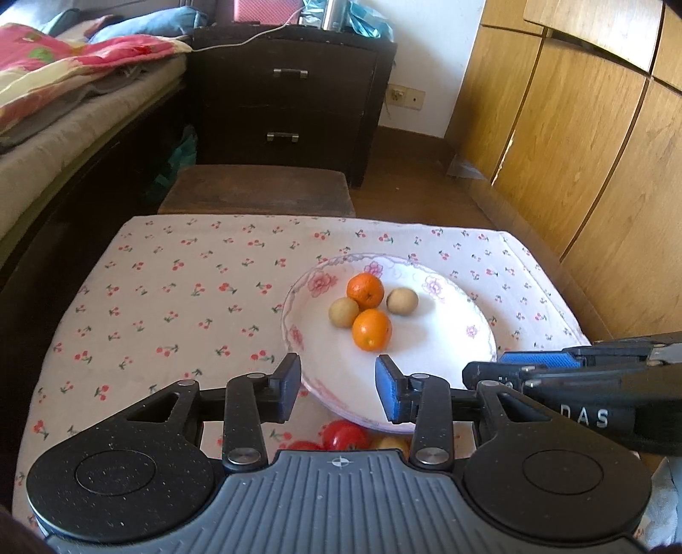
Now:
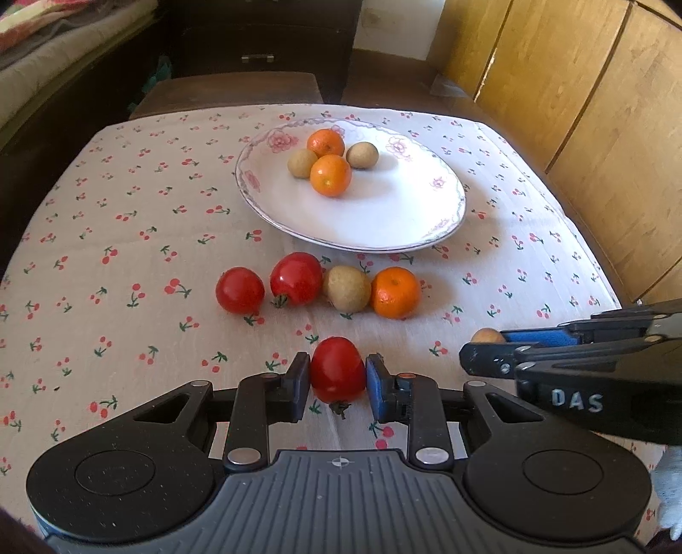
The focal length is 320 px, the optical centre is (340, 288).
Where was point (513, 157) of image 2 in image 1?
[536, 273]
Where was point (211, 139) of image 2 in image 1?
[247, 259]
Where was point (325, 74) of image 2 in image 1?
[349, 157]
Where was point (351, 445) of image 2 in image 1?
out of view
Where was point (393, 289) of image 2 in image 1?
hidden
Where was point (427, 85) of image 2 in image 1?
[444, 164]
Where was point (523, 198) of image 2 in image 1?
[544, 323]
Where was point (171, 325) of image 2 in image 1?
hidden
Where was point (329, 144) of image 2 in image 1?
[370, 292]
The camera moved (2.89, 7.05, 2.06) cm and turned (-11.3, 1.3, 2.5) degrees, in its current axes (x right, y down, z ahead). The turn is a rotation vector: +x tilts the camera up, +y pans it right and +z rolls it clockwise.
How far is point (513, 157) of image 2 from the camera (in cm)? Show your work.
Same point in image 1: (536, 273)
Lens distortion: too large to triangulate
Depth by eye ~ 37.4 cm
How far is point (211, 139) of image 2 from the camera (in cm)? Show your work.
Same point in image 1: (247, 259)
Lens distortion: too large to triangulate
Depth by eye ~ 30.2 cm
